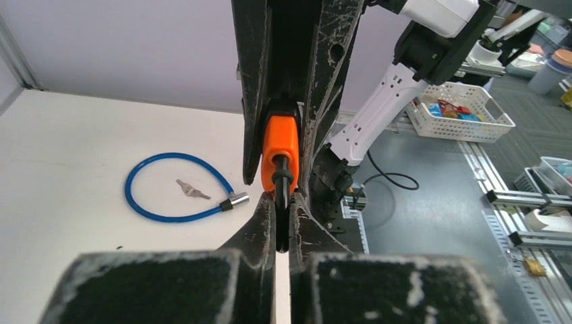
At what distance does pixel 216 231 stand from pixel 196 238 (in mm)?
40

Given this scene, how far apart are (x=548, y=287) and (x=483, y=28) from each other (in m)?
0.588

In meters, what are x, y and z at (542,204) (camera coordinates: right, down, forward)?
(0.678, 0.109, 0.762)

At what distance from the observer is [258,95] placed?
0.529 feet

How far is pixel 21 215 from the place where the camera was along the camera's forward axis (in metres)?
0.534

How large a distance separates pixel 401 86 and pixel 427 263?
492mm

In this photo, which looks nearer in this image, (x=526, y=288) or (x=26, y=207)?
(x=26, y=207)

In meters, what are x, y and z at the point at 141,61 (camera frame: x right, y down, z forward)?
(-0.377, -0.263, 0.743)

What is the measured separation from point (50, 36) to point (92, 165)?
0.343m

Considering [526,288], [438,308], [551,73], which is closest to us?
[438,308]

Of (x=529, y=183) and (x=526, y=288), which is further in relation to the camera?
(x=529, y=183)

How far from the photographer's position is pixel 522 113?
266.3 cm

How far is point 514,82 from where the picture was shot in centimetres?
306.8

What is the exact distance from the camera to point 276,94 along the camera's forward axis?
0.587ft

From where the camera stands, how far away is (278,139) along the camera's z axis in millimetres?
145

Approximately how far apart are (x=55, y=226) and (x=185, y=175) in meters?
0.251

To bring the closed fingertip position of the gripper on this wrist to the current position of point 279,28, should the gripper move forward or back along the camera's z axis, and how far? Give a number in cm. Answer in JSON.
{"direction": "forward", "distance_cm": 2.1}

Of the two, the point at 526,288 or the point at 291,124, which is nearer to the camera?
the point at 291,124

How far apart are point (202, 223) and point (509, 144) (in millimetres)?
2627

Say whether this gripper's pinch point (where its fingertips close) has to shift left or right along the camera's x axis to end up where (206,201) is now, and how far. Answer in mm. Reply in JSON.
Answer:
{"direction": "left", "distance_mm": 172}

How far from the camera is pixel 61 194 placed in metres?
0.573

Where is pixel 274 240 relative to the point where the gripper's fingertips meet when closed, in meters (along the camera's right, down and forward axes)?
(-0.002, 0.005, -0.064)

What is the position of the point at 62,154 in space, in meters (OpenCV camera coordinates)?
(-0.495, -0.018, 0.632)

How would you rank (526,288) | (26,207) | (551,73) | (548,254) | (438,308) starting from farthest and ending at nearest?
(551,73) > (548,254) > (526,288) > (26,207) > (438,308)

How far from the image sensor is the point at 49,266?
0.489 metres

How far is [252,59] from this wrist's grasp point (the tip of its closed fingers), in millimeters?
77

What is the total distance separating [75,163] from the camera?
2.048 ft
